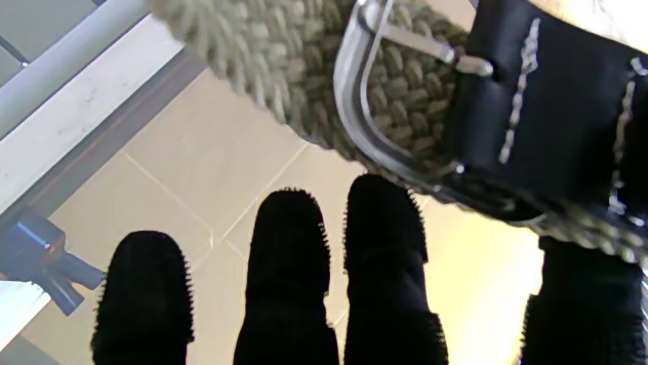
Looking through the camera, the buckle at pixel <390, 71> is about 91 millimeters away.
From the camera, pixel <474, 307> is more distant than pixel <79, 196> by 145 millimeters.
From the look of it, pixel <145, 46> is 340 millimeters from the camera.
The depth of pixel <562, 163> is 86 millimeters.
